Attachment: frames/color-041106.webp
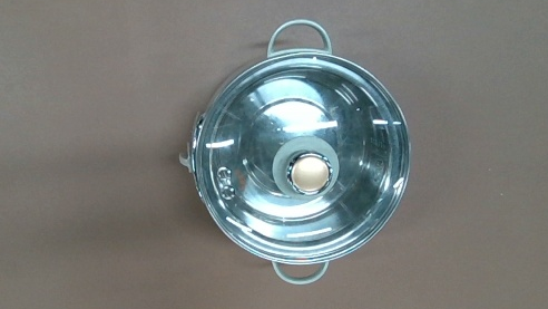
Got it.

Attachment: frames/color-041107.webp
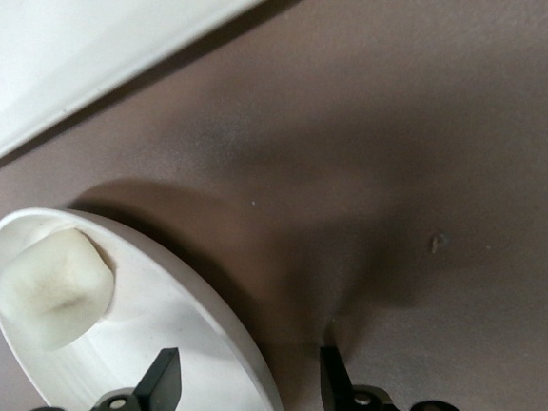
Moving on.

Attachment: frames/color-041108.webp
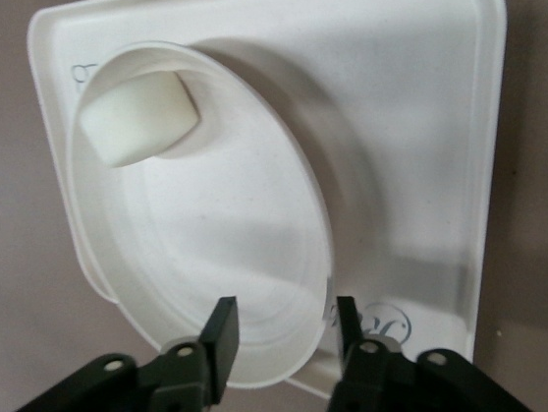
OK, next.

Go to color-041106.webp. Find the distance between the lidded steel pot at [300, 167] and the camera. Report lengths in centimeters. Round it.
44
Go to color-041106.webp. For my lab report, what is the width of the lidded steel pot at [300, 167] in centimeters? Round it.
24
